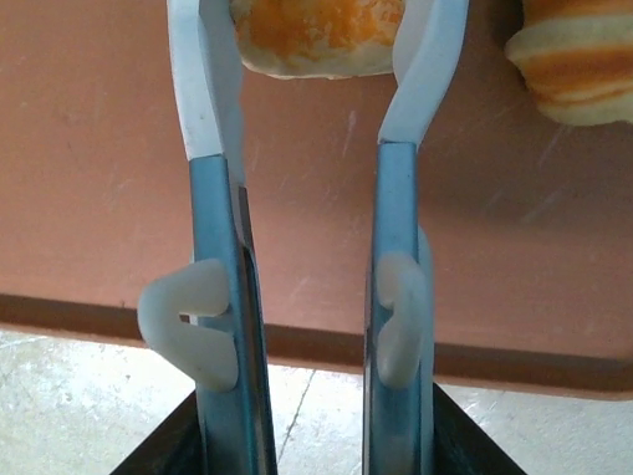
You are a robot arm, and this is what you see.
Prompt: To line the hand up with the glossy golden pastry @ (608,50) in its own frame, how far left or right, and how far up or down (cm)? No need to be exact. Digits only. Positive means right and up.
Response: [7, 6]

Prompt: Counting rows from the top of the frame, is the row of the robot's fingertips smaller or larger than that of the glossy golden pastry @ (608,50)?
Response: larger

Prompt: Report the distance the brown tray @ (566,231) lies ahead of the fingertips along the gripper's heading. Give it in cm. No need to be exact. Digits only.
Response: 7

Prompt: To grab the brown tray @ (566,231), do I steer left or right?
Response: right

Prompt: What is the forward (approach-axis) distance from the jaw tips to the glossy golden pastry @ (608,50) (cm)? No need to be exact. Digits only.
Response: 5

